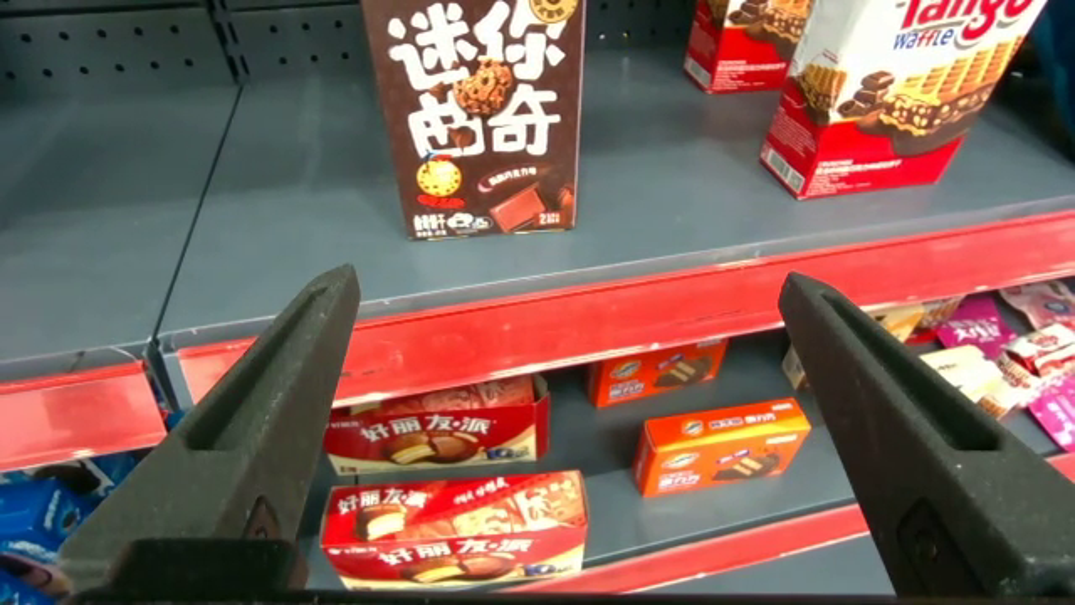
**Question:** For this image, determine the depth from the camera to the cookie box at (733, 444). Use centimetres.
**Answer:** 57.5

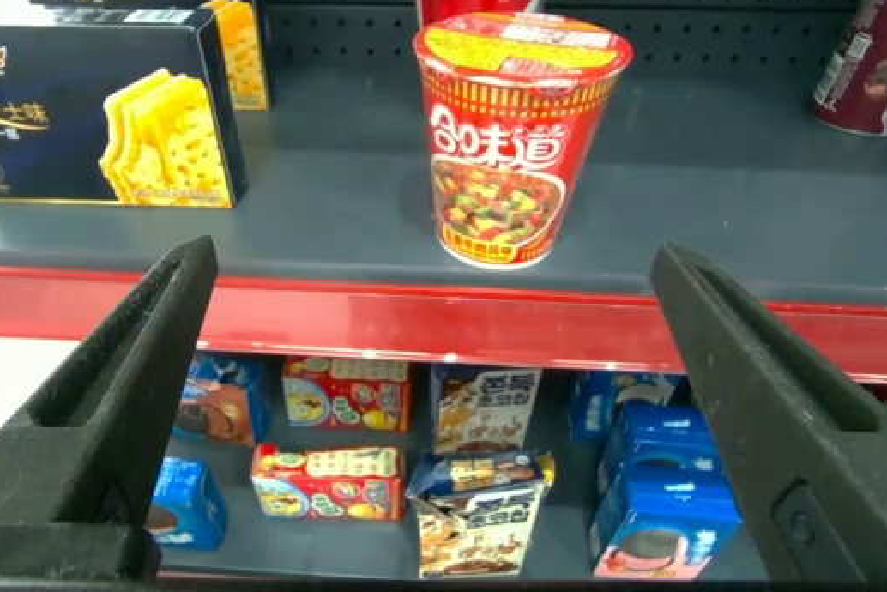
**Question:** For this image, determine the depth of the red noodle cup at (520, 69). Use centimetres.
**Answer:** 22.7

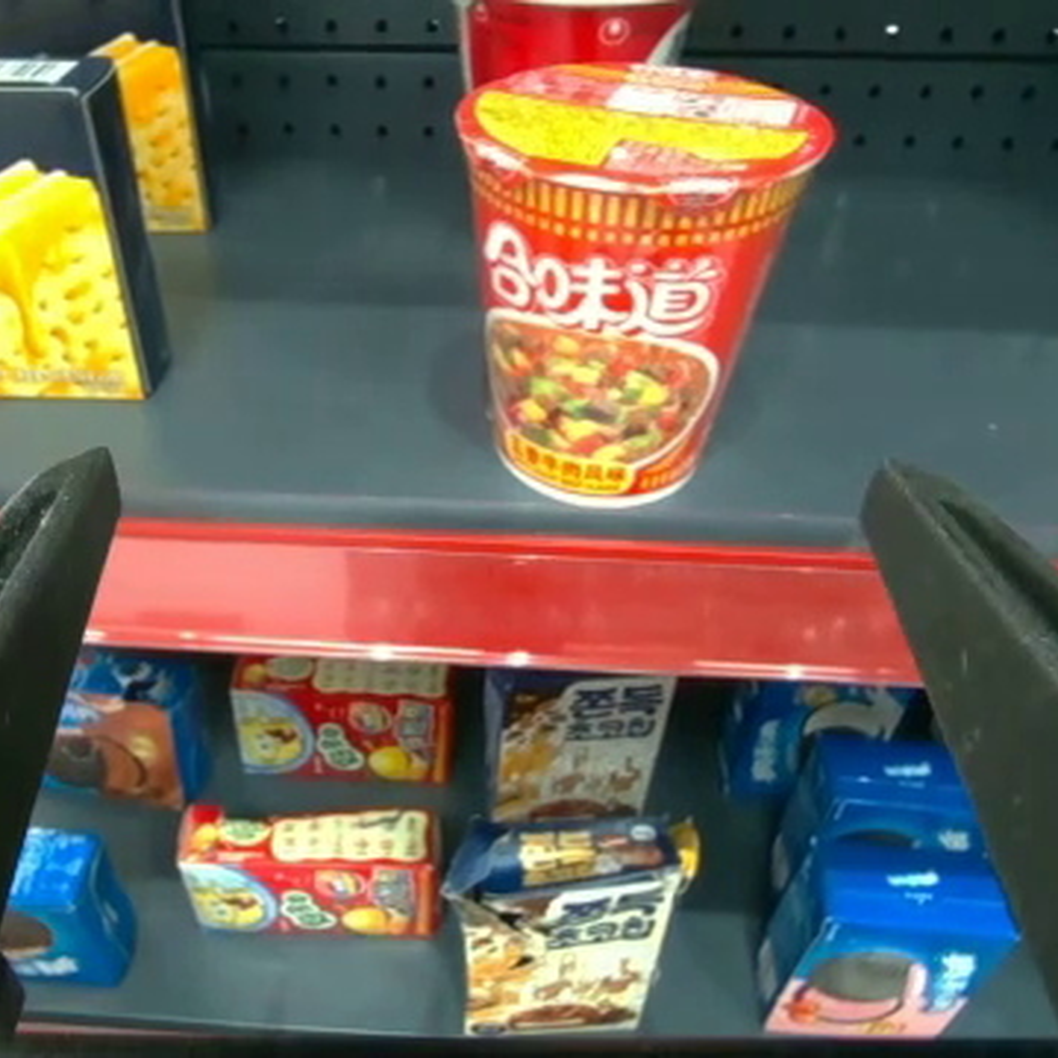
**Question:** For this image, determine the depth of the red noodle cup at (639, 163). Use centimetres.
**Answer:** 22.6

